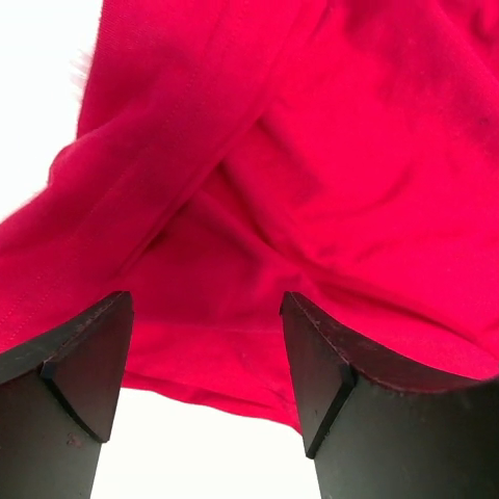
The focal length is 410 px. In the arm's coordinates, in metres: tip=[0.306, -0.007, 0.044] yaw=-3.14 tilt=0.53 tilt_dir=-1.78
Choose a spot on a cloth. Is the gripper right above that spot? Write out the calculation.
Cloth: at (347, 153)
Where the gripper would land: (199, 265)
Error right in the image ≈ 0.063 m
Error up in the image ≈ 0.048 m
Image right, in the arm's axes = (cos(yaw), sin(yaw)) = (cos(-3.14), sin(-3.14)) = (-1.000, -0.002)
Image up, in the arm's axes = (-sin(yaw), cos(yaw)) = (0.002, -1.000)
Move = error right × image right + error up × image up = 0.063 × (-1.000, -0.002) + 0.048 × (0.002, -1.000) = (-0.063, -0.048) m
Goal = tip + move = (0.306, -0.007) + (-0.063, -0.048) = (0.243, -0.055) m
Length of the move = √((-0.063)² + (-0.048)²) = 0.079 m
Lined up (within 0.02 m)? 0.079 ≥ 0.02, so no
